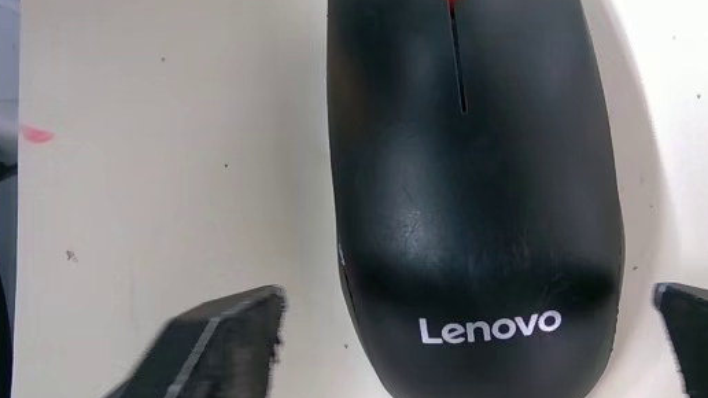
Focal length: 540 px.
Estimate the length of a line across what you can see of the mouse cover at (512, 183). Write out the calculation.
Real size ≈ 6.2 cm
Opposite edges: (334, 196), (615, 176)
Apparent size = √((615 - 334)² + (196 - 176)²) = 282 px
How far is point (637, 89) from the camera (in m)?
0.140
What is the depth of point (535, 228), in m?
0.104
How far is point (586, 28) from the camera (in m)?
0.128
